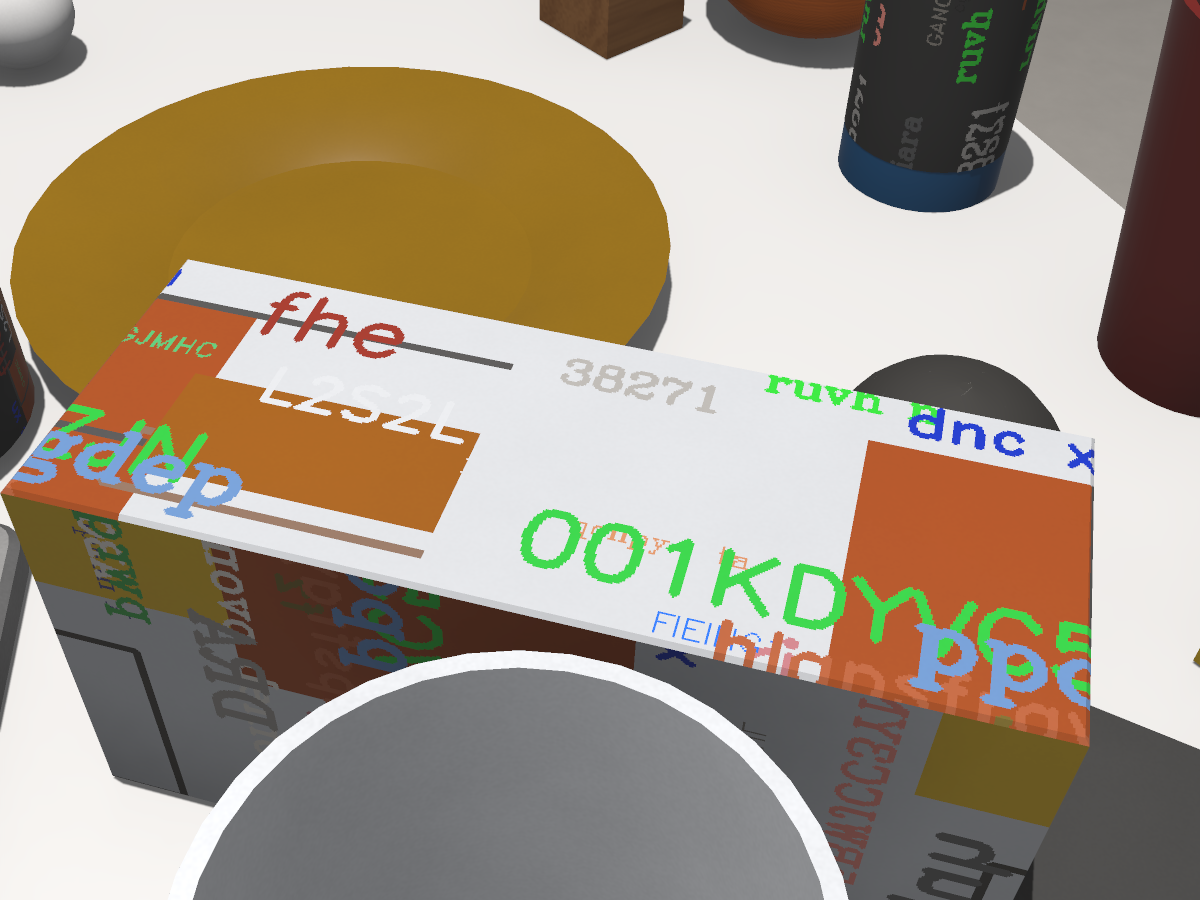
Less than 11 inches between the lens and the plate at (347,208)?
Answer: No.
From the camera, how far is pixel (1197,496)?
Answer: Looking through the camera, pixel (1197,496) is about 14.0 inches away.
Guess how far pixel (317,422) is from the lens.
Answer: The camera sees pixel (317,422) at a depth of 9.5 inches.
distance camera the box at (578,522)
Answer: Along the camera's viewing axis, the box at (578,522) is 8.9 inches out.
